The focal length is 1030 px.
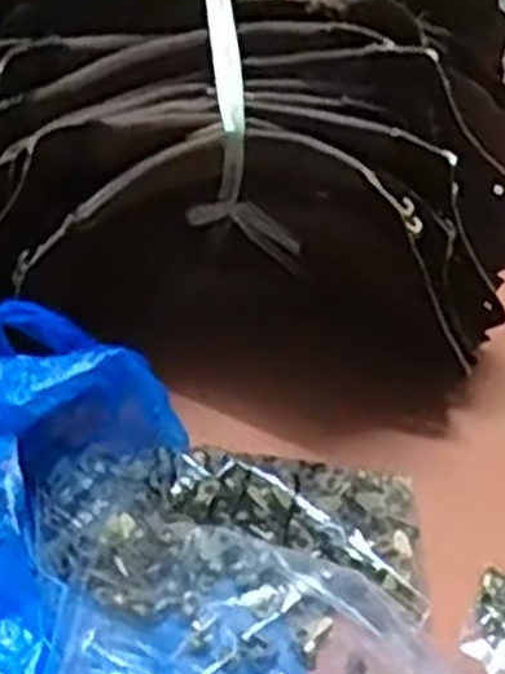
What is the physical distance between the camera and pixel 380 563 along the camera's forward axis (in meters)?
0.42

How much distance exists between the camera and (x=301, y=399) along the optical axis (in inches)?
24.91

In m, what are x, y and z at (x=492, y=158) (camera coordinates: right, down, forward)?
(0.118, -0.087, 0.526)

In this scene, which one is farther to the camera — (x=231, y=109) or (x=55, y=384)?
(x=231, y=109)

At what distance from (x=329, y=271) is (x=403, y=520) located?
0.599 ft

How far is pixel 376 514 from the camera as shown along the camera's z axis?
1.473ft

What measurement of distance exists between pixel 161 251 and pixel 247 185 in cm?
5.7

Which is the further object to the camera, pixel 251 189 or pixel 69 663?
pixel 251 189

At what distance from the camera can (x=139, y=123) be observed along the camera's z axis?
494 millimetres

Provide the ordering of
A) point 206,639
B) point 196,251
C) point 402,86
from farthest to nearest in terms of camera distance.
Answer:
point 196,251 > point 402,86 > point 206,639

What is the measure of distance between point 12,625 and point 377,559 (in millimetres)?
153

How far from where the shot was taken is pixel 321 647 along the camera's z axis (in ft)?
1.29

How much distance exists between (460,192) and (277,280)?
124 mm

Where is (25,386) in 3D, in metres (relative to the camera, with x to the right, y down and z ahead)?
(-0.097, 0.021, 0.436)

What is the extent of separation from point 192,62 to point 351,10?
0.09 m

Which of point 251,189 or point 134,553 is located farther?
point 251,189

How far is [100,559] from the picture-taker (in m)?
0.42

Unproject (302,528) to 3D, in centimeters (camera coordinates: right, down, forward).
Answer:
(2.1, 8.0, 42.7)

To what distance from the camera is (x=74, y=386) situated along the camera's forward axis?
0.45 metres

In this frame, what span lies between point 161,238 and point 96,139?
0.253 ft

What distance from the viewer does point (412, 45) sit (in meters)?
0.51

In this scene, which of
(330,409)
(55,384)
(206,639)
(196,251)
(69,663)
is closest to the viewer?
(69,663)

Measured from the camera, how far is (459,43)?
0.56 metres
